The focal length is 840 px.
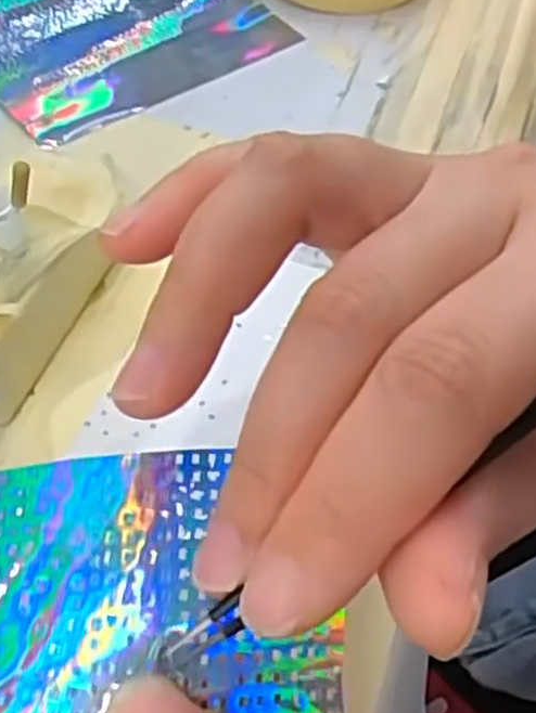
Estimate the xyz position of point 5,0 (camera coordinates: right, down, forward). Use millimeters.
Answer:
(-115, -156, 365)

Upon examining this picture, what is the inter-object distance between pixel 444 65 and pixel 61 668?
28.4 centimetres

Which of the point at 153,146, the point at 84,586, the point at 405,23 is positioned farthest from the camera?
the point at 405,23

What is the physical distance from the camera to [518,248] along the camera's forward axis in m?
0.130

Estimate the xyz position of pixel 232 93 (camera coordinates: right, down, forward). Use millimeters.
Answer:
(-14, -106, 338)

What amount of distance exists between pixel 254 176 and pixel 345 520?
55mm

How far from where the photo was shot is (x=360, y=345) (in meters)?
0.125

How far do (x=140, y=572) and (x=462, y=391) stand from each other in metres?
0.066

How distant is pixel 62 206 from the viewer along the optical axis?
25.5 cm

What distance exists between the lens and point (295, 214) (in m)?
0.136

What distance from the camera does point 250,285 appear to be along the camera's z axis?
13.6cm

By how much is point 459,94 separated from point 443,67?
0.015 m

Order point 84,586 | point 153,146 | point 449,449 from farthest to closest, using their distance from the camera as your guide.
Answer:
point 153,146 → point 84,586 → point 449,449

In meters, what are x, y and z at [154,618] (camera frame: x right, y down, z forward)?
(-0.019, 0.044, 0.141)

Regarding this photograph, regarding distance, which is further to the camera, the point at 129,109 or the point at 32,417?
the point at 129,109

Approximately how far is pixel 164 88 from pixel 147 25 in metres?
0.039

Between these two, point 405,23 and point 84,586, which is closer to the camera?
point 84,586

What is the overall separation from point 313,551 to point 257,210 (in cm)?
5.3

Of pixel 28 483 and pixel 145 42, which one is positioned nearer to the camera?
pixel 28 483

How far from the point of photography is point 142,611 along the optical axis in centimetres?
14.1

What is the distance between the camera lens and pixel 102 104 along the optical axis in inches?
12.97

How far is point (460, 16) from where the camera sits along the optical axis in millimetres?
356

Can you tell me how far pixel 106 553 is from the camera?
0.146 m
